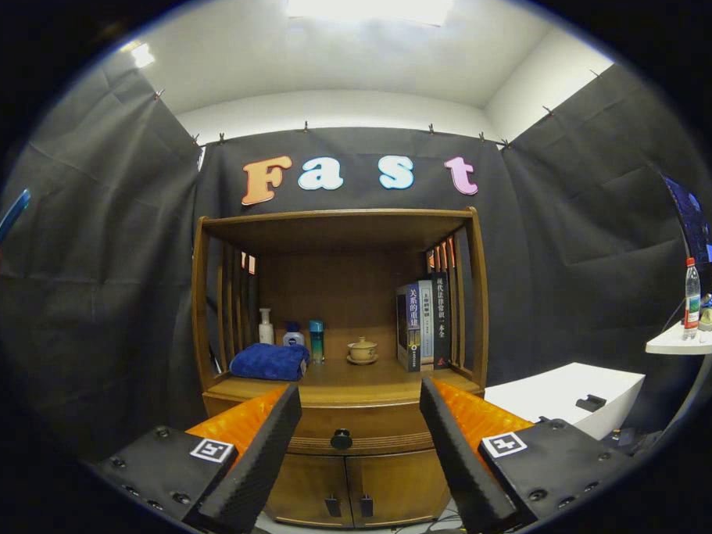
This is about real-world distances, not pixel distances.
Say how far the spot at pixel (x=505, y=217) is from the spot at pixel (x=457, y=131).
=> 3.2 feet
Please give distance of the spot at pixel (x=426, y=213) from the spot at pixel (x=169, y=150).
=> They're about 4.7 feet apart.
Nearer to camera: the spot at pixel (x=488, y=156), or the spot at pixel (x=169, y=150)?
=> It's the spot at pixel (x=169, y=150).
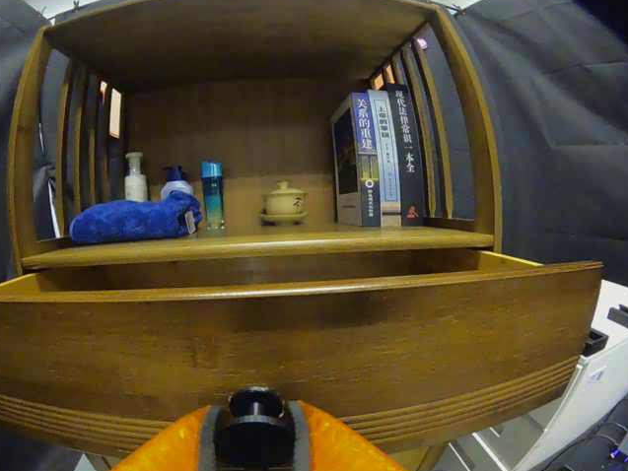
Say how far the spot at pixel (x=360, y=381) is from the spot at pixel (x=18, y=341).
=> 0.7 feet
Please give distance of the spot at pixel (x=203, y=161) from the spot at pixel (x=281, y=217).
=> They're about 0.7 feet apart.
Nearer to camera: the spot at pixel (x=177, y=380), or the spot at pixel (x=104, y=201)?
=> It's the spot at pixel (x=177, y=380).
